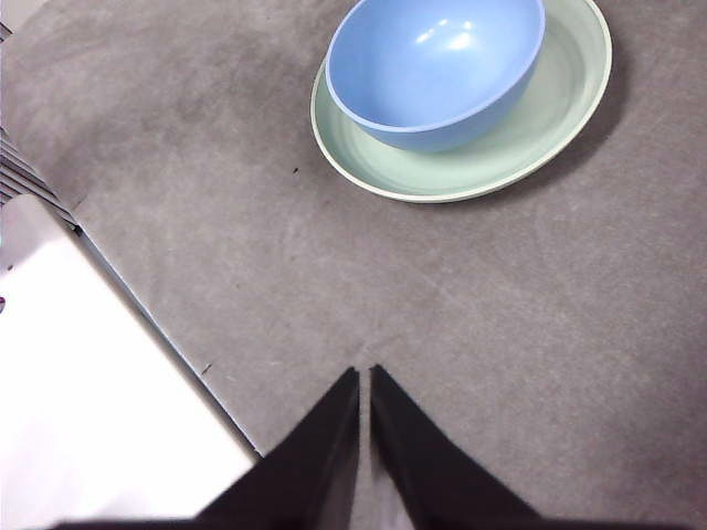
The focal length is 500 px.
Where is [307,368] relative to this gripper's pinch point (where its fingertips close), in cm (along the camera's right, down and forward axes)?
(-3.5, 3.6, 18.7)

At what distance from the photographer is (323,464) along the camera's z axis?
0.258 ft

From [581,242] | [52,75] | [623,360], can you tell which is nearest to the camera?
[623,360]

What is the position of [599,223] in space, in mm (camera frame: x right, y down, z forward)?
(136, -23, 288)

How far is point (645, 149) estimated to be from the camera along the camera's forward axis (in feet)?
0.976

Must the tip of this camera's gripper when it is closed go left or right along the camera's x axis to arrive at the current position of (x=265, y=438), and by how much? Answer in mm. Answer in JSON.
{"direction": "left", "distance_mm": 59}

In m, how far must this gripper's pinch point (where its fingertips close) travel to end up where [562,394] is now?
0.175

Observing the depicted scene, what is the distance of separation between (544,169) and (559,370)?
12.6cm

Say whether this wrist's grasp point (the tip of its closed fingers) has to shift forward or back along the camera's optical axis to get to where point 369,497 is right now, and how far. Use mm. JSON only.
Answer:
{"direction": "forward", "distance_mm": 146}

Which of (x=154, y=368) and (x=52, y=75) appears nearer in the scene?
(x=154, y=368)

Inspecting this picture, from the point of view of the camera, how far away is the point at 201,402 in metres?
0.321

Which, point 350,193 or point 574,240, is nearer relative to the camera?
point 574,240

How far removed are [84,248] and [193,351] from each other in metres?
0.157

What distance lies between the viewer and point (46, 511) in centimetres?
32.5

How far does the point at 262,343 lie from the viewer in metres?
0.327

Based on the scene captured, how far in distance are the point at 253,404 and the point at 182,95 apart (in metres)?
0.298

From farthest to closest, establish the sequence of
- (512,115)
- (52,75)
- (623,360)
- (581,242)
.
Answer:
1. (52,75)
2. (512,115)
3. (581,242)
4. (623,360)

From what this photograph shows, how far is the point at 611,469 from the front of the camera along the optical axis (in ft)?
0.786

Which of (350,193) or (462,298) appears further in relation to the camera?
(350,193)

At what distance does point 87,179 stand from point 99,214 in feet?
0.157

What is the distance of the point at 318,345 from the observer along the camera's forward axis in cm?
31.4

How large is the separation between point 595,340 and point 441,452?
0.213 m

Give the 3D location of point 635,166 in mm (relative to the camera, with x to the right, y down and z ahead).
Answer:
(161, -57, 295)

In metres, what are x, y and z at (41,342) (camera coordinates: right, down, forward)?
(-0.248, 0.061, 0.387)

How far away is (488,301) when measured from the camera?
29.0 cm

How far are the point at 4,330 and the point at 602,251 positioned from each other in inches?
17.60

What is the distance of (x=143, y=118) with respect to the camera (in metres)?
0.461
